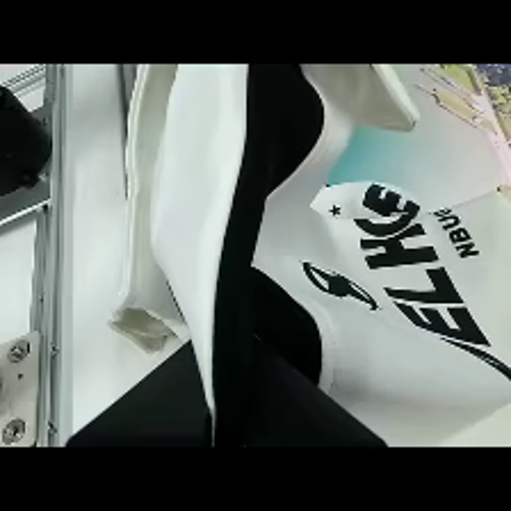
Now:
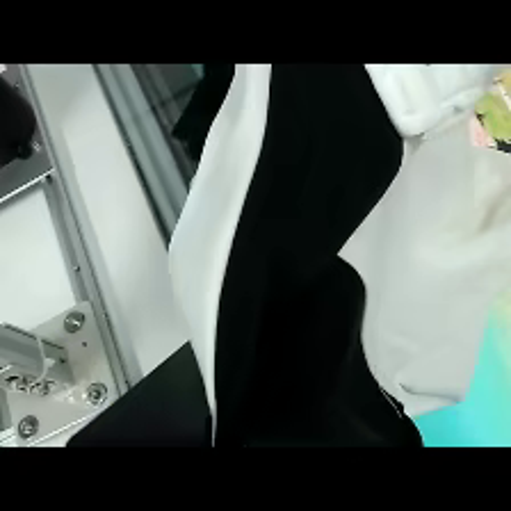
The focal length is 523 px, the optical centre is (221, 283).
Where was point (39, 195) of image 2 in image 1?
[33, 224]
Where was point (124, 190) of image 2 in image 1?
[110, 228]
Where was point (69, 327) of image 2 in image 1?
[12, 356]
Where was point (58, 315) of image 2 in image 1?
[6, 342]
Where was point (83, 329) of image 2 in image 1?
[24, 360]
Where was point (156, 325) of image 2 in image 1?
[97, 368]
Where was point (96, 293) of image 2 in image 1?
[51, 325]
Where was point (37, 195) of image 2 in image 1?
[32, 224]
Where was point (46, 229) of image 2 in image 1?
[28, 256]
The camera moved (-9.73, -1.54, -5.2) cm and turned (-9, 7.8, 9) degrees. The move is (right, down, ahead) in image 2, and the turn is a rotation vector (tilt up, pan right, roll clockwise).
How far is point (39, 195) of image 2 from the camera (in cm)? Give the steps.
Same point in image 1: (33, 224)
Lens distortion: small
Without the rotation = (33, 224) rotated by (9, -7.8, -9) degrees = (-73, 172)
Shift in x = -73 - 39 = -112 px
Pixels from centre = -73 - 221 = -294 px
Depth = (focal length × move right - pixels from centre × move ahead) / shift = (523 × (-9.73) - (-294) × (-5.2)) / (-112) = (-5088.79 - 1528.8) / (-112) = -6617.59 / (-112) = 59.1 cm
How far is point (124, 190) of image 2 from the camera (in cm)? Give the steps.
Same point in image 1: (110, 228)
Lens distortion: small
Without the rotation = (110, 228) rotated by (9, -7.8, -9) degrees = (14, 164)
Shift in x = 14 - 124 = -110 px
Pixels from centre = 14 - 221 = -207 px
Depth = (focal length × move right - pixels from centre × move ahead) / shift = (523 × (-9.73) - (-207) × (-5.2)) / (-110) = (-5088.79 - 1076.4) / (-110) = -6165.19 / (-110) = 56.0 cm
